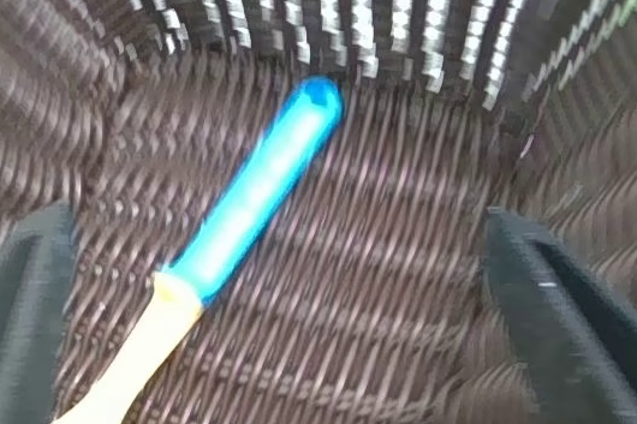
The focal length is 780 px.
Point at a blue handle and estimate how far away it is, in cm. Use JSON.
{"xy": [278, 161], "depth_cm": 24.4}
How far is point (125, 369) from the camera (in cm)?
23.7
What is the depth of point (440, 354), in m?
0.230
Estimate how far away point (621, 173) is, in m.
0.175
